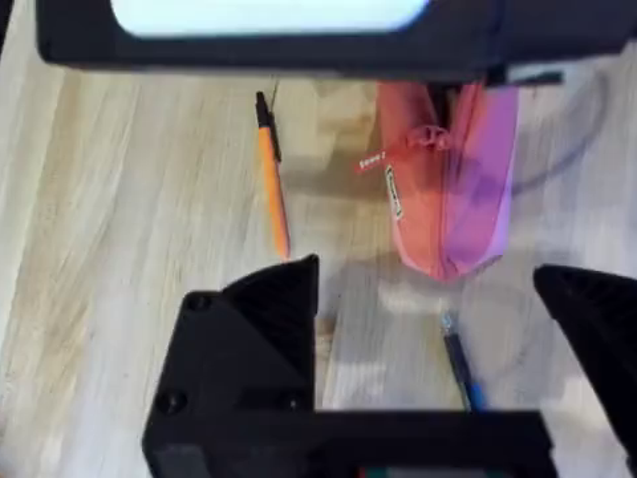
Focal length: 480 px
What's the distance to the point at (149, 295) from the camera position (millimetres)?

431 millimetres

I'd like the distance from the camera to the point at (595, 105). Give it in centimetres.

35.7 centimetres

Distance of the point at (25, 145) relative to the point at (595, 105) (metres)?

0.515 metres

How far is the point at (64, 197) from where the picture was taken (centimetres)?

46.8 centimetres

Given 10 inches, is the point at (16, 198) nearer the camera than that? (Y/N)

N

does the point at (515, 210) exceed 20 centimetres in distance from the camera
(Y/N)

Y

